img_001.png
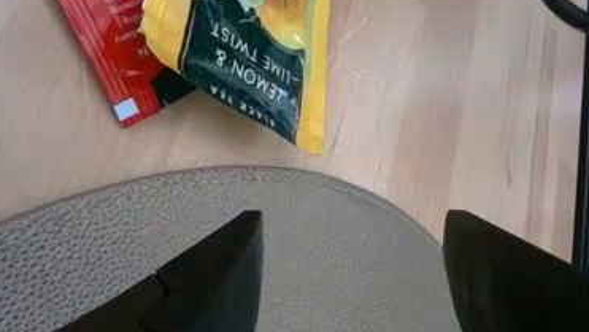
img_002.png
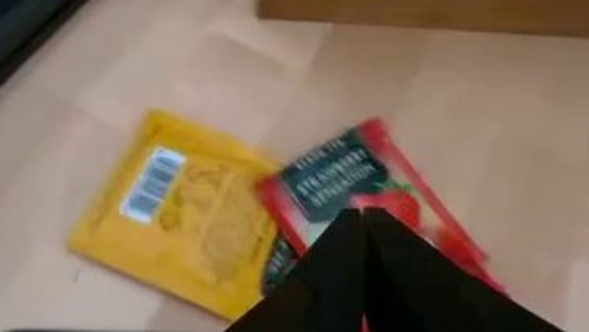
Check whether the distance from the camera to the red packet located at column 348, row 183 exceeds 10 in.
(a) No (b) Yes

a

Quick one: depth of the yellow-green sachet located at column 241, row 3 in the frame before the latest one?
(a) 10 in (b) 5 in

b

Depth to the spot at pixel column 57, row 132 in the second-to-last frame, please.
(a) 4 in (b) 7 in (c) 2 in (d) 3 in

a

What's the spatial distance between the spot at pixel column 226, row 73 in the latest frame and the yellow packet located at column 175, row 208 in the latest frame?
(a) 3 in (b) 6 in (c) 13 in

a

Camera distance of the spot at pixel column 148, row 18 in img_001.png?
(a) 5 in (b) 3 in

a

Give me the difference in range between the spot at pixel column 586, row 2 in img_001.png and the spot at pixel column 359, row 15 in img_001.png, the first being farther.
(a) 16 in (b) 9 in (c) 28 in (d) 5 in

b

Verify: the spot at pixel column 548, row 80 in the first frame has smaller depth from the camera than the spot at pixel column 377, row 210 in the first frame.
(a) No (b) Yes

a

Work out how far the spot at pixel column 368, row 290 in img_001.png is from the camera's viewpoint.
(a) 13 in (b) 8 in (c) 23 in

b

